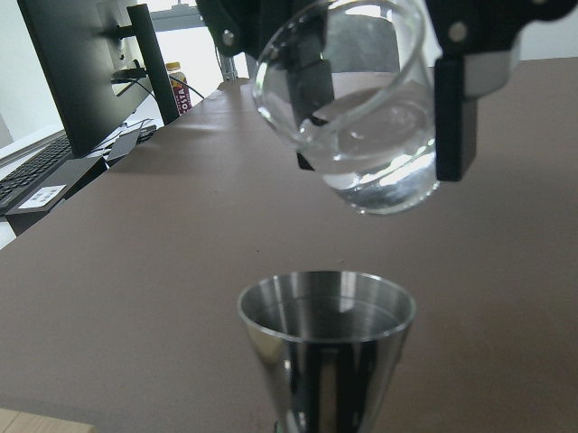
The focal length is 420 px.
Question: Distance of the surface at (50,369) from the lens?
[A] 0.880m [B] 0.219m [C] 0.554m [D] 0.348m
Answer: [D]

Question: Distance of the surface at (253,137) from the lens?
[A] 1.367m [B] 0.763m
Answer: [B]

Question: Distance of the surface at (351,91) from the lens?
[A] 0.077m [B] 0.112m
Answer: [B]

Question: Distance of the surface at (100,103) from the lens?
[A] 0.170m [B] 0.362m [C] 0.769m
Answer: [C]

